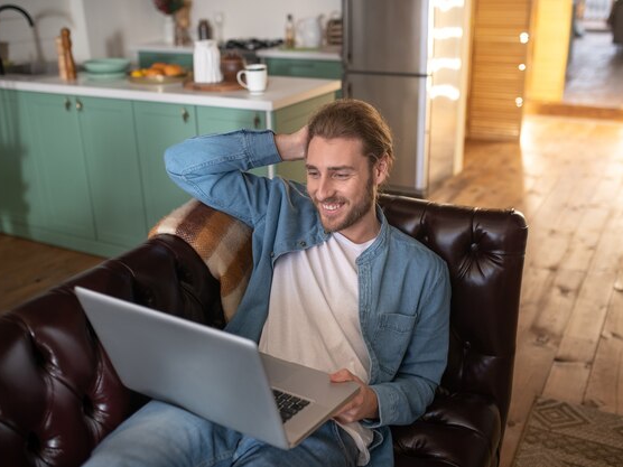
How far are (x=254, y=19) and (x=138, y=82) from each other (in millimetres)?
2471

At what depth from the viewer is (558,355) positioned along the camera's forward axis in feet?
9.06

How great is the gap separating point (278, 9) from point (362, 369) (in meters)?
4.56

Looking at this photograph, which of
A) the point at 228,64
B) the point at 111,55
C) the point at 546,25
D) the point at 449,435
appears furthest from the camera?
the point at 546,25

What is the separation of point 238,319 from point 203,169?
1.27ft

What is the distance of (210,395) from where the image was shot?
48.3 inches

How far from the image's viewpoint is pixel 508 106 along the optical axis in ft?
19.5

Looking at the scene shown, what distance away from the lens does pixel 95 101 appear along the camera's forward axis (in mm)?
3471

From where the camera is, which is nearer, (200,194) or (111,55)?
(200,194)

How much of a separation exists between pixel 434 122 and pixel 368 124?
309 centimetres

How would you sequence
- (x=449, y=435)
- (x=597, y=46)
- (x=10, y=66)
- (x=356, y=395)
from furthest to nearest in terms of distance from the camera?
(x=597, y=46)
(x=10, y=66)
(x=449, y=435)
(x=356, y=395)

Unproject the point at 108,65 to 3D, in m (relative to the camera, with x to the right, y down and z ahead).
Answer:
(-1.07, -0.88, 3.65)

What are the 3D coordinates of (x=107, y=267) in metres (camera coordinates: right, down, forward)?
(-0.45, 0.07, 1.55)

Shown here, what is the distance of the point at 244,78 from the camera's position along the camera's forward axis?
11.4 ft

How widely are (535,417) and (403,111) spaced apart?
2.53 metres

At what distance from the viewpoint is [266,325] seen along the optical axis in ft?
5.42

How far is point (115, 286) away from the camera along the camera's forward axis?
152cm

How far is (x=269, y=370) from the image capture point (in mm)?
1363

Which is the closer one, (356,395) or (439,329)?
(356,395)

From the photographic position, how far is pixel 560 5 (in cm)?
677

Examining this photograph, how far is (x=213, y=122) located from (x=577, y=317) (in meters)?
1.85

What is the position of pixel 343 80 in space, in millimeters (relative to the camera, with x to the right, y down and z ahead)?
(212, -1018, 4611)

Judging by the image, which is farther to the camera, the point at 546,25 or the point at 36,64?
the point at 546,25
